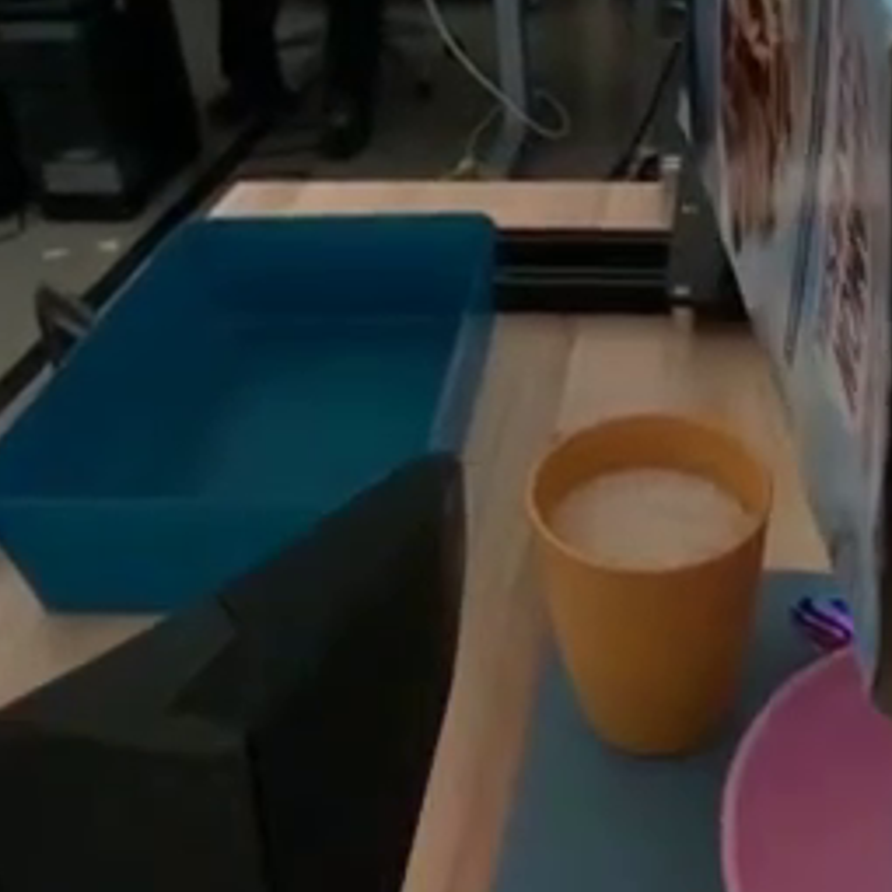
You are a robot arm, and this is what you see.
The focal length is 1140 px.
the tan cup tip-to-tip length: 11.7 cm
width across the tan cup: 6.9 cm
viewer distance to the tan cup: 33.7 cm
